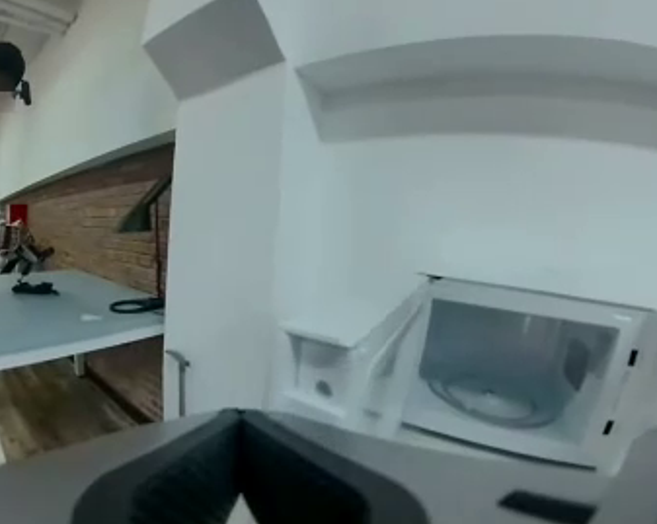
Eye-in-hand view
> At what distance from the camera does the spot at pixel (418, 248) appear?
It's about 0.732m away.
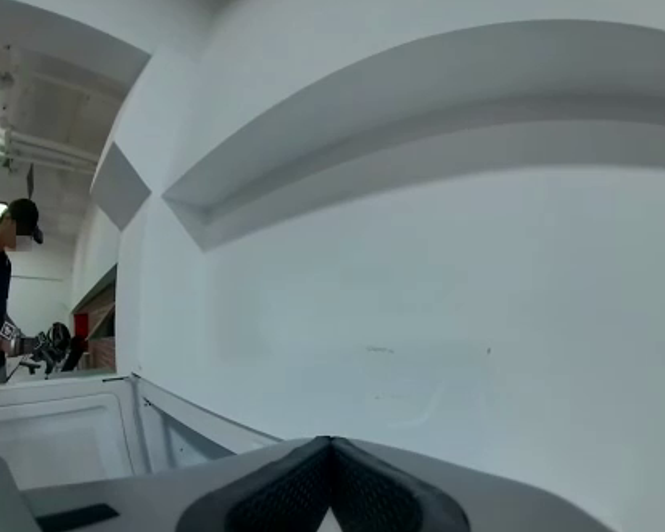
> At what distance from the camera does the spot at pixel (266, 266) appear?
It's about 0.582m away.
